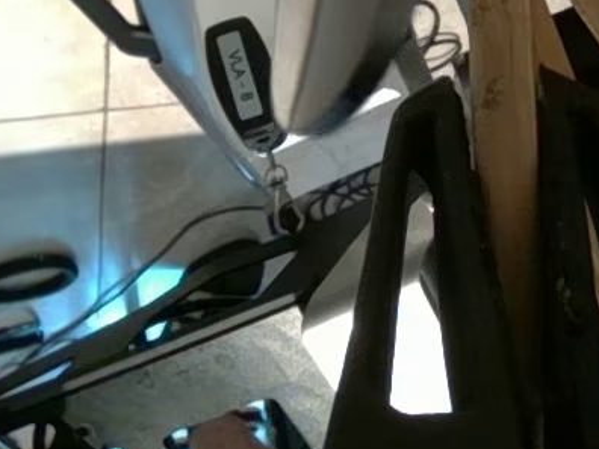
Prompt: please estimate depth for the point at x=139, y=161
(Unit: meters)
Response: approximately 1.122 m

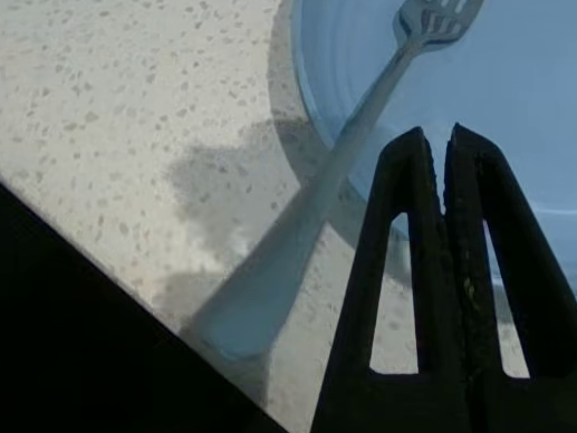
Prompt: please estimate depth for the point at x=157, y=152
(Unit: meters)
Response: approximately 0.251 m

